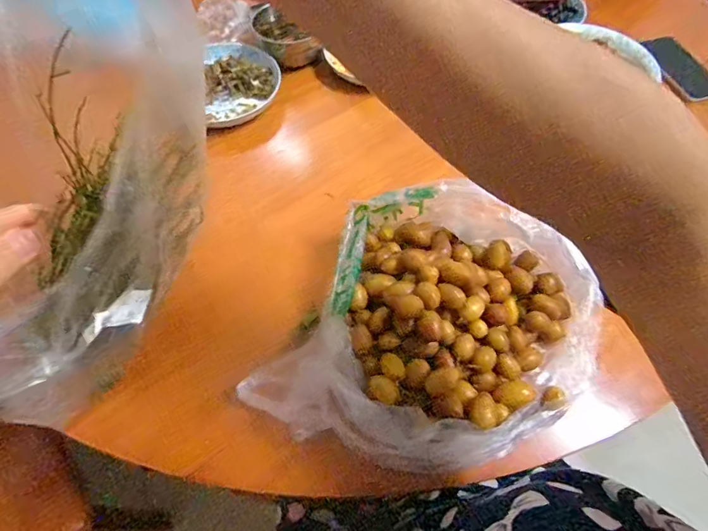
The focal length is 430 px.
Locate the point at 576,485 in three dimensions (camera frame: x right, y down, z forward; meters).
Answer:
(0.161, 0.159, 0.308)

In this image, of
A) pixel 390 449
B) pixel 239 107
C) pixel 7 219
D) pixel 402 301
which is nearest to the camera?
pixel 7 219

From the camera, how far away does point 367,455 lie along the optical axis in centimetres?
36.8

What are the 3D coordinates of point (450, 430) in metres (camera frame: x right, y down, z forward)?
(0.084, 0.144, 0.372)

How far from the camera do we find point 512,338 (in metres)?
0.426

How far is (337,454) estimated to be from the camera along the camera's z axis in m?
0.377

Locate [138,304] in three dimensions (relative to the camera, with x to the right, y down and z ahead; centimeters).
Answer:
(-16.7, 3.0, 33.1)

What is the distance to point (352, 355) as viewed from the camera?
1.255 feet

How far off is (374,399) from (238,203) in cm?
29.1

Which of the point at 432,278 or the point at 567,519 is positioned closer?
the point at 567,519

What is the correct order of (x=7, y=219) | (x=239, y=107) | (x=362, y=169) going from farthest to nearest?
1. (x=239, y=107)
2. (x=362, y=169)
3. (x=7, y=219)

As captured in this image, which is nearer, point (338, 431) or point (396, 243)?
point (338, 431)

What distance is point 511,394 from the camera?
0.403 metres

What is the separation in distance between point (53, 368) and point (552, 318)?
43.5 cm

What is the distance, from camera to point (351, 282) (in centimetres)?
41.4

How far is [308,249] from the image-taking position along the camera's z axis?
510 mm

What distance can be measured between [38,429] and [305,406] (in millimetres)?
213

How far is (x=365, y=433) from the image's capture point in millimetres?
365

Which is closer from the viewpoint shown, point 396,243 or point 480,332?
point 480,332

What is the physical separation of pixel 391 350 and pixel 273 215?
0.228 metres

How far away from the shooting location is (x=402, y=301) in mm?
406

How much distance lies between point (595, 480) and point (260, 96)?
60.3 centimetres

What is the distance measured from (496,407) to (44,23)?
29.76 inches
